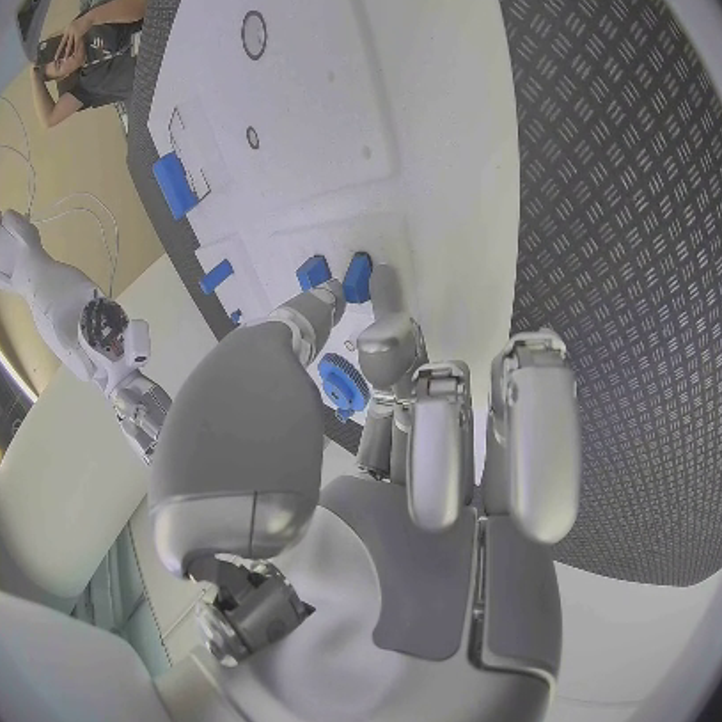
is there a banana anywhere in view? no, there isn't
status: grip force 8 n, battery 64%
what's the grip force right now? the grip force is 8 n.
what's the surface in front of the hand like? a white board on a dark textured surface
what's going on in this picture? a silver robot hand is reaching over a white board with several blue pieces on it, with another robot arm and a person off to the left.
Distance of the spot at (398,226) from the lens? Tell me briefly. Maybe 10.7 cm.
